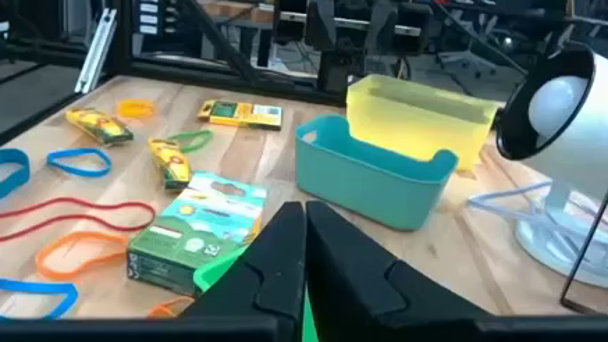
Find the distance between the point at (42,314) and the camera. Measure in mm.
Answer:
Roughly 282 millimeters.
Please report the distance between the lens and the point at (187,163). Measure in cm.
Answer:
Roughly 45 centimeters from the viewpoint.
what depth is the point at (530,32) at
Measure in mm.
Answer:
That's 3657 millimeters.
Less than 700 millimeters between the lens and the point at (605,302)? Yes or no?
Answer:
Yes
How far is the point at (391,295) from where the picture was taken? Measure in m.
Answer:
Roughly 0.07 meters from the viewpoint.
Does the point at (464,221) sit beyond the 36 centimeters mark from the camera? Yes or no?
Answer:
Yes
